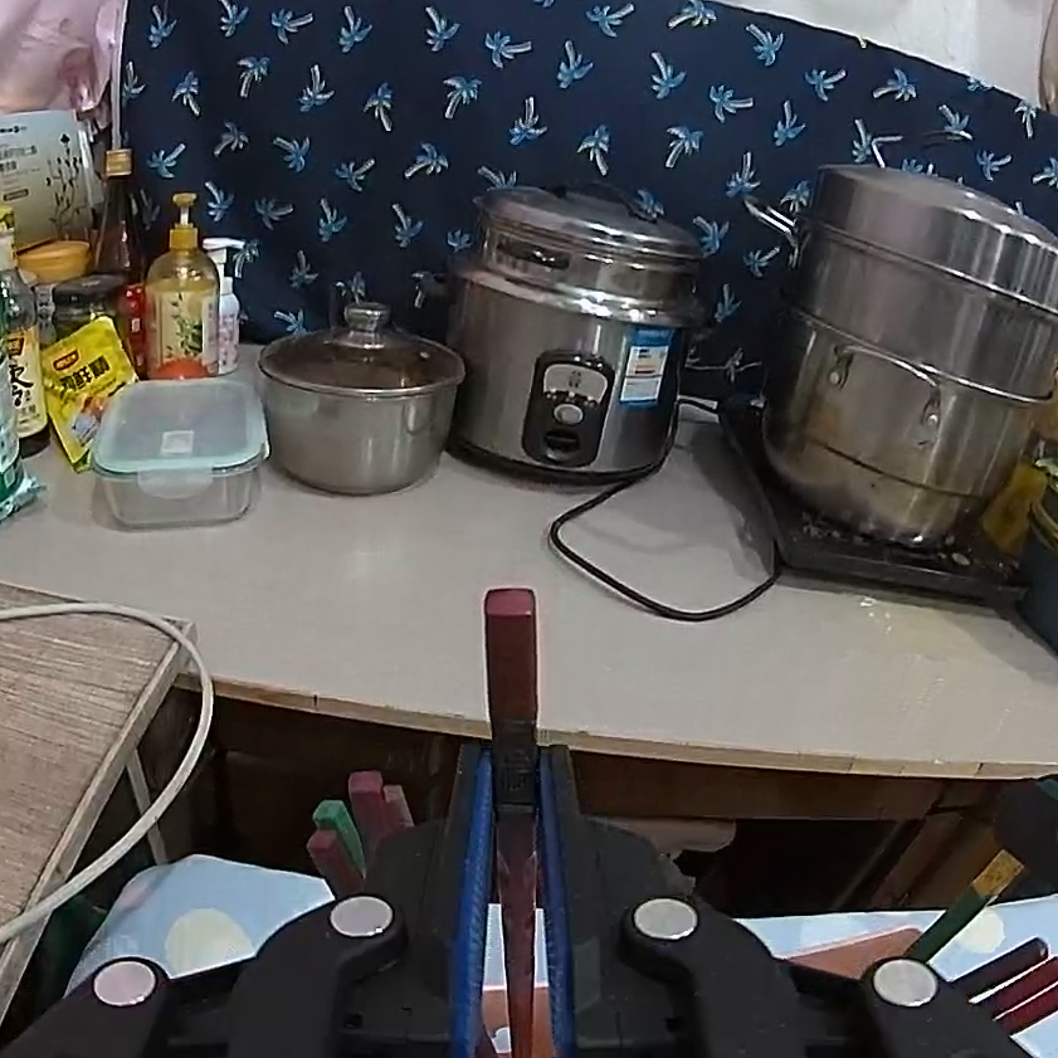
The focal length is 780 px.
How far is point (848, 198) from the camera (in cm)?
56.1
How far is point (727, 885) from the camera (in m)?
1.07
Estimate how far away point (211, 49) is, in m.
0.75
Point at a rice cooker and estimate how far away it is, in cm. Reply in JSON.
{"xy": [578, 307], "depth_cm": 63.9}
